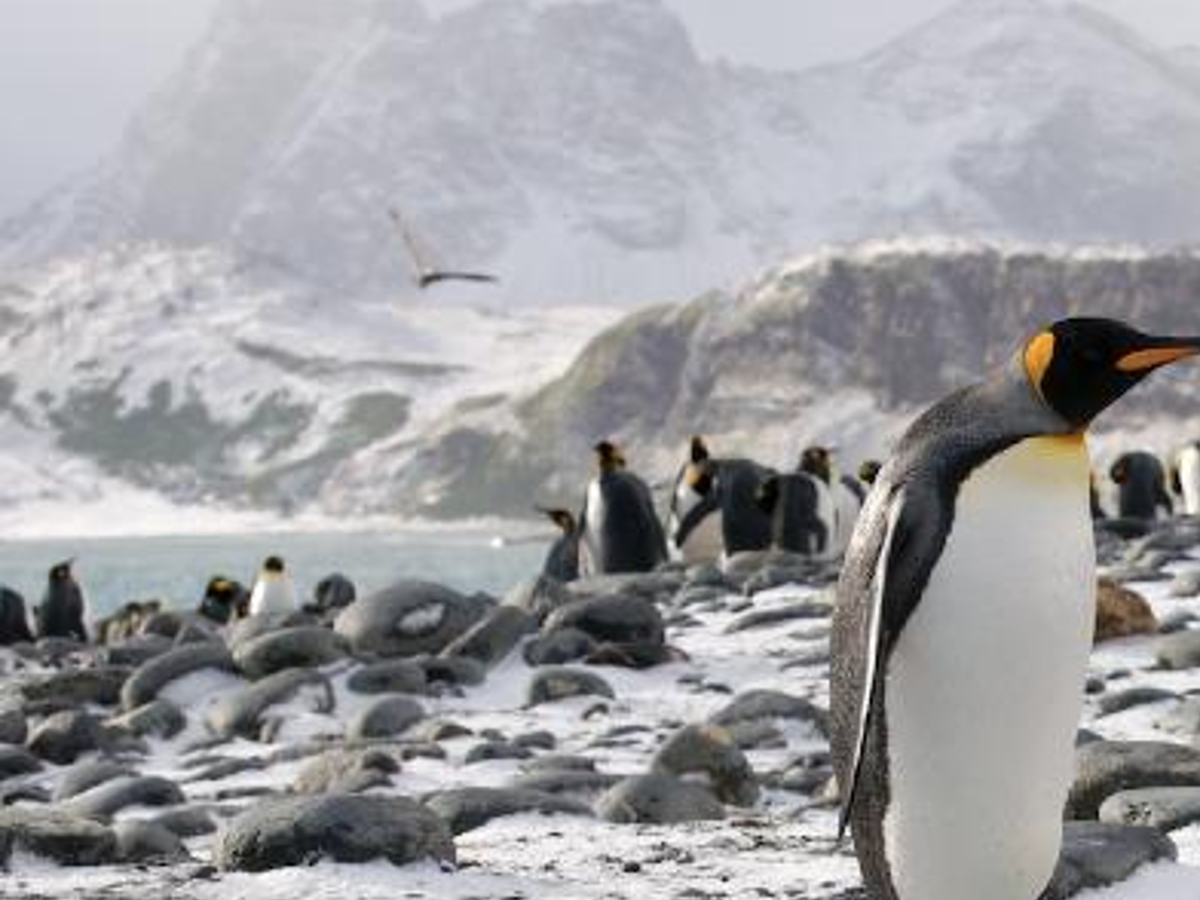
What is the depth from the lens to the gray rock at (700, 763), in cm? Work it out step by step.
Edge pixels: (659, 745), (759, 791)
Real span parallel to the image plane ≈ 38.7 cm
Apparent span = √((759 - 659)² + (791 - 745)²) = 110 px
Focal length ≈ 4930 px
Depth = focal length · real span / apparent span = 4930 · 38.7 / 110 = 1734.5 cm
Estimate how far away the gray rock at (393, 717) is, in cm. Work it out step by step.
Edge pixels: (351, 727), (427, 712)
Real span parallel to the image plane ≈ 34.1 cm
Apparent span = √((427 - 351)² + (727 - 712)²) = 77 px
Depth = focal length · real span / apparent span = 4930 · 34.1 / 77 = 2183.3 cm
